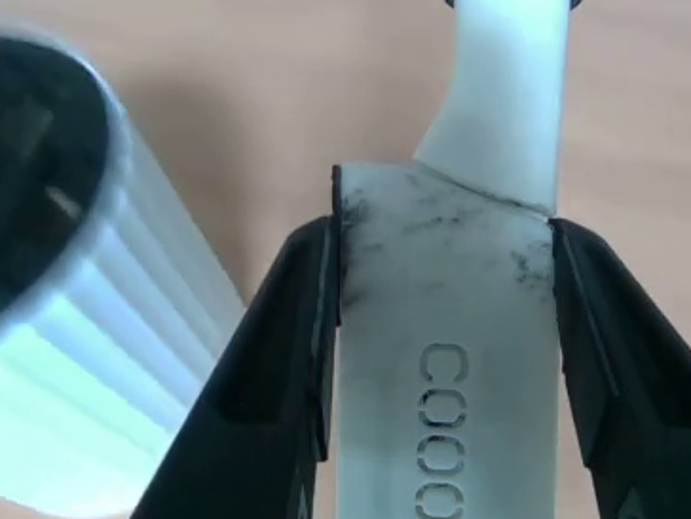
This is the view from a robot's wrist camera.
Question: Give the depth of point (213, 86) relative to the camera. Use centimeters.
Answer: 54.8 cm

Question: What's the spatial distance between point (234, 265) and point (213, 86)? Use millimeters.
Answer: 187 mm

